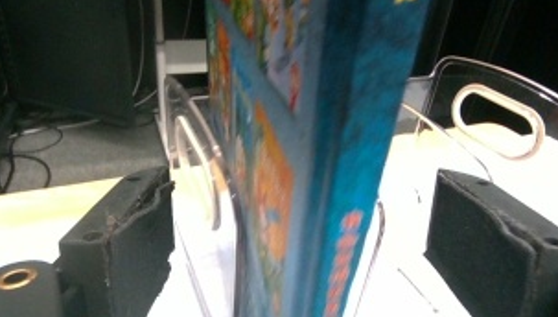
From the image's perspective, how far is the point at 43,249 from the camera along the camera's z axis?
1.051 feet

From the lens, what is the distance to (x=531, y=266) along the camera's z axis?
70mm

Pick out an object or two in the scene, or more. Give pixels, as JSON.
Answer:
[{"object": "rack", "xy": [520, 117]}]

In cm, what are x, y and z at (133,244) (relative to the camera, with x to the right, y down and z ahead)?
(-2.8, 1.6, 7.5)

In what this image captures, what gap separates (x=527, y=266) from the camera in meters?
0.07

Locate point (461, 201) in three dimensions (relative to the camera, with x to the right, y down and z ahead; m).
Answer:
(0.040, 0.010, 0.089)

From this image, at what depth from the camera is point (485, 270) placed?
0.08m

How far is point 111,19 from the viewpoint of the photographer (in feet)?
4.63

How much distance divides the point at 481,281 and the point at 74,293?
0.255ft

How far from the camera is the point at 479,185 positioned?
92 millimetres

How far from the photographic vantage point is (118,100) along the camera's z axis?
4.865 ft

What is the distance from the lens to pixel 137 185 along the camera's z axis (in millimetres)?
88
